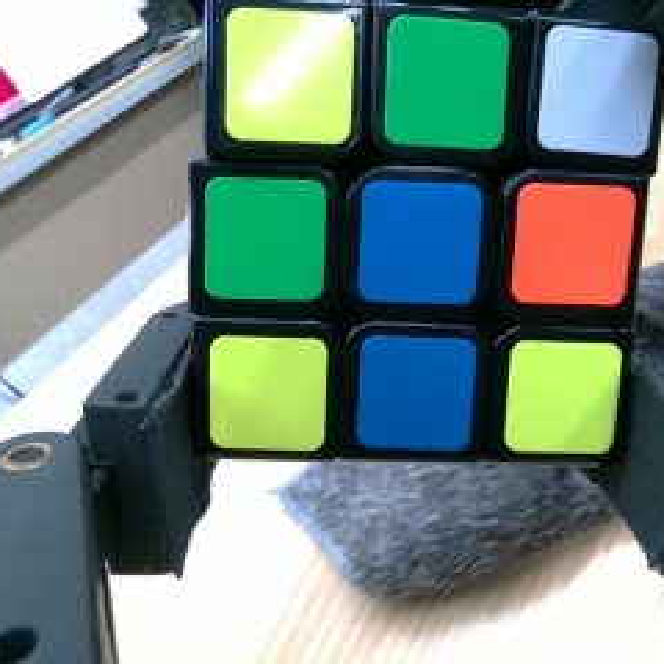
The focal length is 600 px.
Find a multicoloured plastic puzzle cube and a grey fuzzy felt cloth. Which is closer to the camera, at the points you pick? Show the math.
Multicoloured plastic puzzle cube: pixel (419, 178), depth ≈ 8.2 cm
Grey fuzzy felt cloth: pixel (419, 527), depth ≈ 19.8 cm
Comparison: 8.2 < 19.8
Closer: multicoloured plastic puzzle cube
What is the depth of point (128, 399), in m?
0.077
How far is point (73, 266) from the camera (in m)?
1.586
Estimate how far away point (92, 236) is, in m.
1.619
